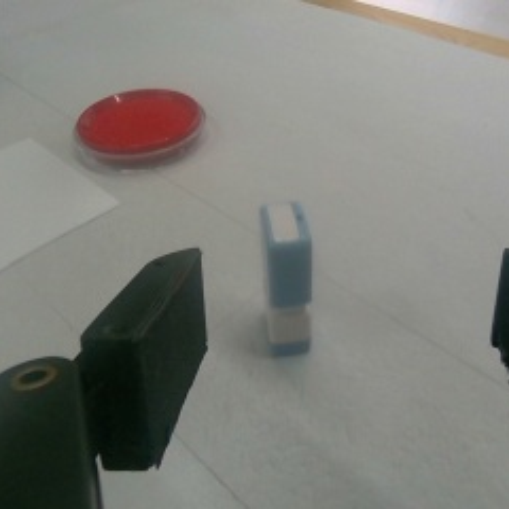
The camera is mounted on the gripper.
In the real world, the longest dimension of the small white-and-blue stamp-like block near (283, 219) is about 3.5 cm.
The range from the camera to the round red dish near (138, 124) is 28.7 cm.
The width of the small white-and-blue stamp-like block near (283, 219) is 1.5 cm.
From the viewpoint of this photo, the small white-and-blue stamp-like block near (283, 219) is 15.1 cm away.
